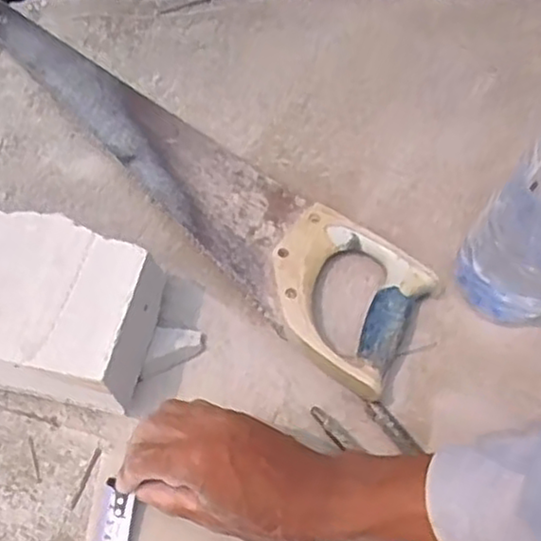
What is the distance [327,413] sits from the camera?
1.880 ft

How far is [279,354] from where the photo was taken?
0.595 meters

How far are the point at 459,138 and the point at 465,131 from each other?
0.46 inches

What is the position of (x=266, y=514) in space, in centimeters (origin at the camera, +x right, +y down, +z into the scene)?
(-0.2, 14.4, 41.0)

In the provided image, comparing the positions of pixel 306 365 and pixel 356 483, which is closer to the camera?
pixel 356 483

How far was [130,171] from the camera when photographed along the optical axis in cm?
64.3

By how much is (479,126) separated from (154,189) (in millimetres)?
313

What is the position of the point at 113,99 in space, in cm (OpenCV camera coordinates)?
(-14.9, -16.0, 67.7)

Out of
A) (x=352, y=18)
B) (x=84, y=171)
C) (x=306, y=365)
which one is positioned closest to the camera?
(x=306, y=365)

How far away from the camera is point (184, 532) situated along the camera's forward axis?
0.459 metres

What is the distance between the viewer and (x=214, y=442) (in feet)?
1.376

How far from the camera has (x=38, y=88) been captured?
0.680 m

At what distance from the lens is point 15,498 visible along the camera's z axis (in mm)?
546

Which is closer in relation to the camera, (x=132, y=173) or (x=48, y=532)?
(x=48, y=532)

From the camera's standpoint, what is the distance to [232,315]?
1.992ft

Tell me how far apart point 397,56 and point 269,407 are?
36.5 centimetres

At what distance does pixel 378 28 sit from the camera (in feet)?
2.370

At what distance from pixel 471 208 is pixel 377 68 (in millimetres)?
165

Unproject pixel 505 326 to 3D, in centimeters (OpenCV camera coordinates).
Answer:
(19.6, 4.8, 61.1)

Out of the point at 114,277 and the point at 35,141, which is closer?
the point at 114,277

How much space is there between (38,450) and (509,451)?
367 millimetres

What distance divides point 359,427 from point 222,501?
0.187m

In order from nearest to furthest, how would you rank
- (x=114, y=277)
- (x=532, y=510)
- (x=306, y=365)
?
1. (x=532, y=510)
2. (x=114, y=277)
3. (x=306, y=365)
